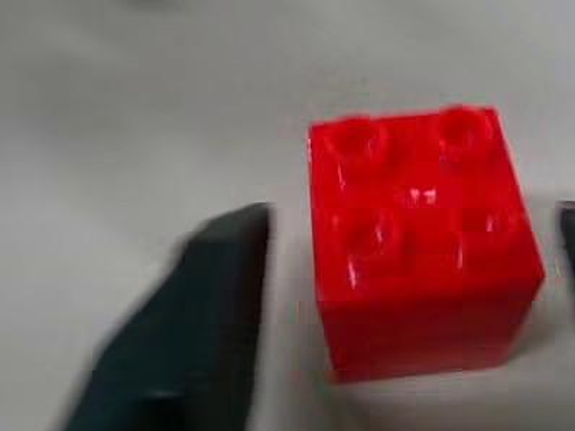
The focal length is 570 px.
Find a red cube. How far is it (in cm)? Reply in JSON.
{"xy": [429, 269], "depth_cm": 7.8}
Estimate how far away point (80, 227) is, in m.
0.12
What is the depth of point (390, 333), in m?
0.09
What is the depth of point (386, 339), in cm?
8.6
